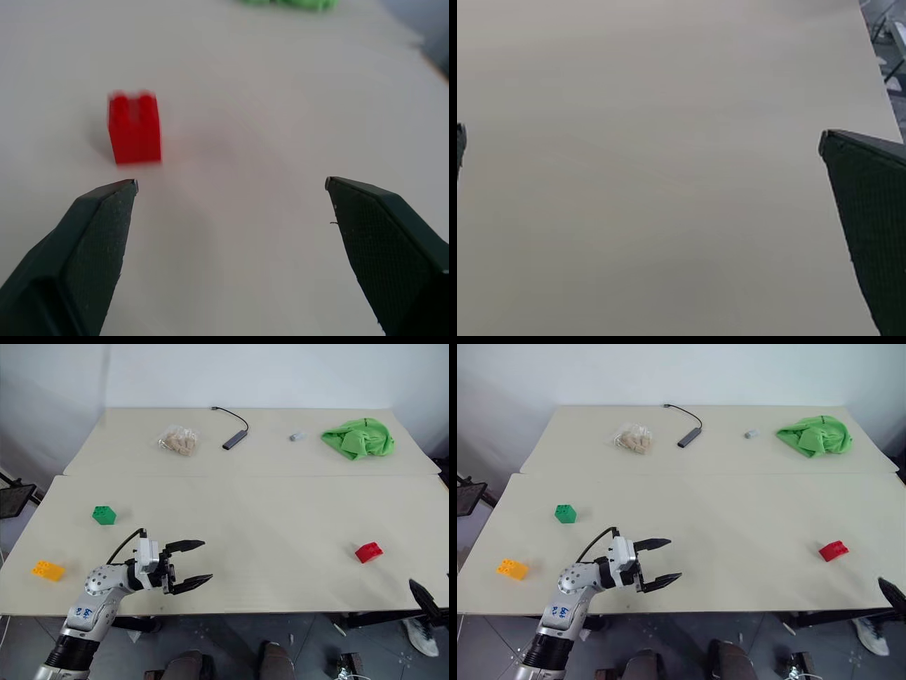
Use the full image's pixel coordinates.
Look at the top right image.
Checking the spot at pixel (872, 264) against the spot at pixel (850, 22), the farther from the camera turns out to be the spot at pixel (850, 22).
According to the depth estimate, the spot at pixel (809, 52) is 12.4 inches from the camera.
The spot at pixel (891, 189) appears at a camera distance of 3.3 inches.
